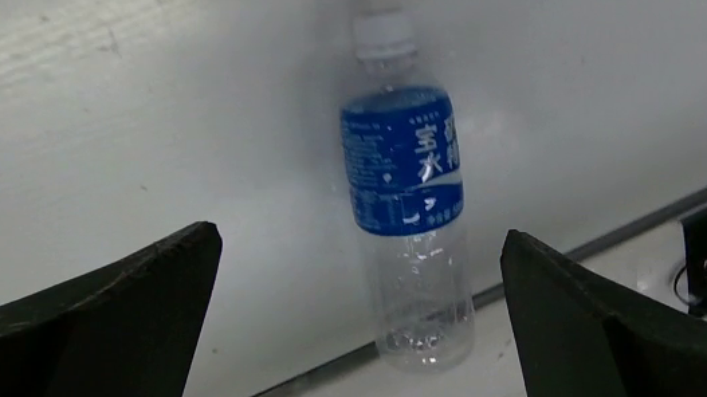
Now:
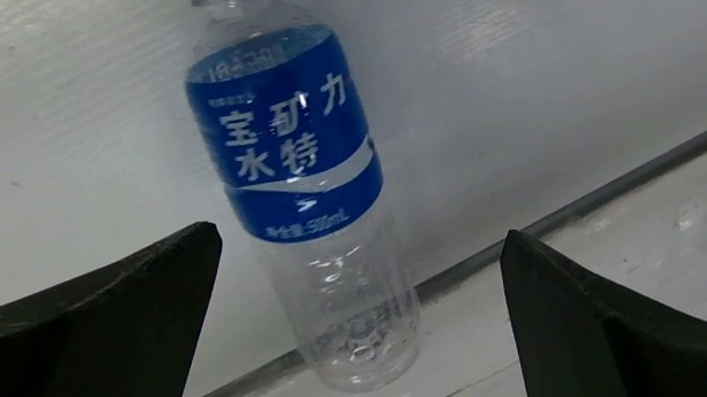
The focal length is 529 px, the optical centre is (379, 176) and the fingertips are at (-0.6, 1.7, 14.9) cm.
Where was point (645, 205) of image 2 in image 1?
[611, 266]
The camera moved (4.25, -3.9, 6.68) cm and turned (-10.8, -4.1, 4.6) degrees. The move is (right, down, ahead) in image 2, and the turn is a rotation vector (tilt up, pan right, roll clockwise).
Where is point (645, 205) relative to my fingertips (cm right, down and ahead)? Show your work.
Match in image 1: (611, 266)
Lens distortion: small
Without the rotation = (611, 266) rotated by (10.8, 4.1, -4.6) degrees = (658, 146)
Disparity in y = 146 - 205 = -59 px
Pixels from centre = 146 - 176 = -30 px
Depth = (focal length × move down - pixels from centre × move ahead) / disparity = (529 × (-3.9) - (-30) × 6.68) / (-59) = (-2063.1 - (-200.4)) / (-59) = -1862.7 / (-59) = 31.6 cm
Right of the camera ≈ 16.1 cm
Down from the camera ≈ 1.7 cm
From the fingertips = (right, down, depth) - fingertips = (16.1, 1.7, 31.6) - (-0.6, 1.7, 14.9) = (16.7, 0.0, 16.7) cm
Would the fingertips close on that exact spot? no
